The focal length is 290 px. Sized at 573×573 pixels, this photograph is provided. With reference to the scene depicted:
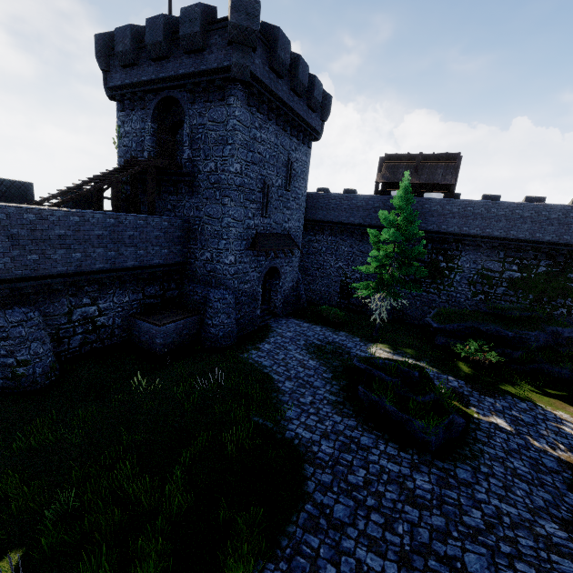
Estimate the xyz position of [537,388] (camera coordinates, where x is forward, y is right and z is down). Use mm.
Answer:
(15273, 13189, 5391)

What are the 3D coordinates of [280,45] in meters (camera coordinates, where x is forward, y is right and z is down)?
(15.35, -0.30, -12.64)

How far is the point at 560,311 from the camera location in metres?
21.0

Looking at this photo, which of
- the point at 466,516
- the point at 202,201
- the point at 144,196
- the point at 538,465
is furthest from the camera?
the point at 144,196

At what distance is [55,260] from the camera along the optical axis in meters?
11.6

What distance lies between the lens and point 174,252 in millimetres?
16810

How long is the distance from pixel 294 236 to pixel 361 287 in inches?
302

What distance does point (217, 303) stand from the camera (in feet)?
53.6

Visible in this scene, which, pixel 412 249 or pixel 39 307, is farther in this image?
pixel 412 249

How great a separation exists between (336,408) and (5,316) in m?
12.8

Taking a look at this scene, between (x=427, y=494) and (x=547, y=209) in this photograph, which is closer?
(x=427, y=494)

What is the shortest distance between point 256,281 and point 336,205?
12.2m

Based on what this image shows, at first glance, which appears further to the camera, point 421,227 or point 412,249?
point 421,227

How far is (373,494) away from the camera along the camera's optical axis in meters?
7.69

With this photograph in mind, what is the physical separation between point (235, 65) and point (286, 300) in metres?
15.7

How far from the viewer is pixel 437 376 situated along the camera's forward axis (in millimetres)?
15015

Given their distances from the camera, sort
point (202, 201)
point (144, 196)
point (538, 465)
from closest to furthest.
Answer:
point (538, 465)
point (202, 201)
point (144, 196)

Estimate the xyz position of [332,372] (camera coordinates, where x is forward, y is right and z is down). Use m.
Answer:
(14.75, 2.34, 4.37)

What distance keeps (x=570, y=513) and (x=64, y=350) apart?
18.5 metres

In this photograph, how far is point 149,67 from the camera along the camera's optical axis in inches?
649

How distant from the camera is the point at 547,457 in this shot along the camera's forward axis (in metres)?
9.96

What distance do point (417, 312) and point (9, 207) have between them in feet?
87.1

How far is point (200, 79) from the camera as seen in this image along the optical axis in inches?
595
